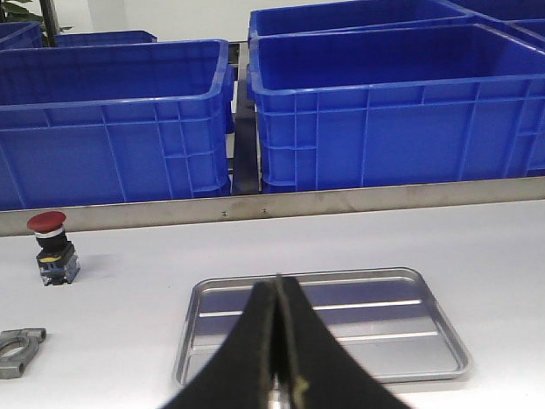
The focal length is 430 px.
In terms of distance to the camera, which is greater: point (x=500, y=138) or point (x=526, y=276)?
=> point (x=500, y=138)
Where along the depth axis is point (x=316, y=351), counting from the camera? Round it. Say it as you would aloud.
=> eight centimetres
I want the depth gap: how far behind point (x=89, y=157) is point (x=16, y=85)? Round it. Say it as you would aloud.
=> twenty-three centimetres
